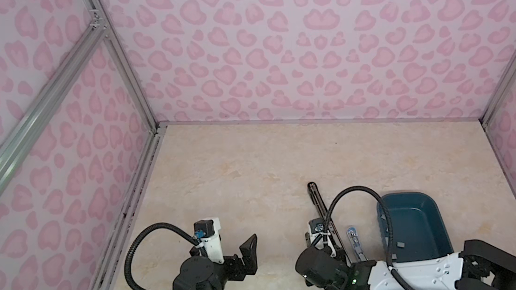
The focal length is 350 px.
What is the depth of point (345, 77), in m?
1.131
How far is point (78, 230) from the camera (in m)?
0.882
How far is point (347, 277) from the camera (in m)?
0.673
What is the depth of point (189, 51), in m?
1.056
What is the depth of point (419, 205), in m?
0.957
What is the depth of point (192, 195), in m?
1.046
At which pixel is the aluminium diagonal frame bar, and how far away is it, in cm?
(72, 63), 81.5 cm
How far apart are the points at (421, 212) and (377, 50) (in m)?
0.500
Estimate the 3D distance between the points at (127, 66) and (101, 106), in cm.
15.7
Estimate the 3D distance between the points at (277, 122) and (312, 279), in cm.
68.9
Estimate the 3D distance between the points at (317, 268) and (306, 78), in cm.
67.1
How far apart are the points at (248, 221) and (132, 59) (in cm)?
61.4
